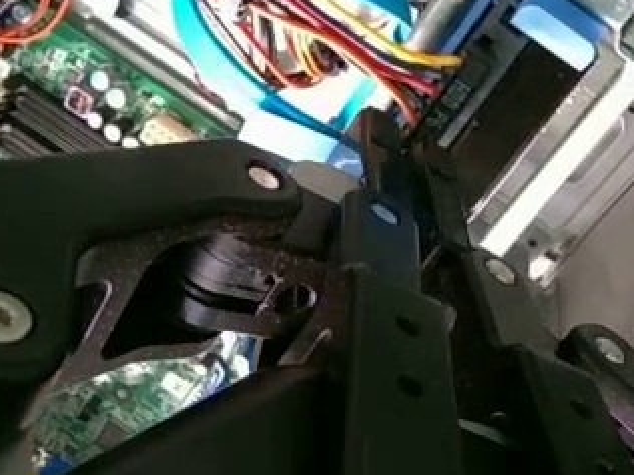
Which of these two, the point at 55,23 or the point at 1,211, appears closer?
the point at 1,211

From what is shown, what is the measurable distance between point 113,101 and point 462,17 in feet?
0.667

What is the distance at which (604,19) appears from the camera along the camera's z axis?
0.144 m

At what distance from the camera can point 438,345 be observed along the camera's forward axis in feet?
0.305

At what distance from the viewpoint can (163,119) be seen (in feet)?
1.078

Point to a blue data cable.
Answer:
(199, 33)

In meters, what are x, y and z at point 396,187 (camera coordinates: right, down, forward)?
(0.014, -0.009, 0.136)

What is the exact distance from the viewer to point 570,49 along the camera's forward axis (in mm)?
145

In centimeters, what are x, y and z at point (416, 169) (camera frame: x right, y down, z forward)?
(1.9, -1.3, 14.8)

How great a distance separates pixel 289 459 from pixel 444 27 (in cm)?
11.0

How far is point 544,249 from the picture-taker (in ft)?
1.096

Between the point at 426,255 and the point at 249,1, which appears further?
the point at 249,1

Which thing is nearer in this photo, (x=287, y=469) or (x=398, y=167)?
(x=287, y=469)

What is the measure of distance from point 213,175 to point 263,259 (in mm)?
14

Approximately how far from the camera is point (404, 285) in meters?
0.107

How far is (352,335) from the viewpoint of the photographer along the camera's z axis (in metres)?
0.088

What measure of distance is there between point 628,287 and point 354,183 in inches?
6.12

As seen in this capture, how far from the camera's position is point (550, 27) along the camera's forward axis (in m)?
0.144
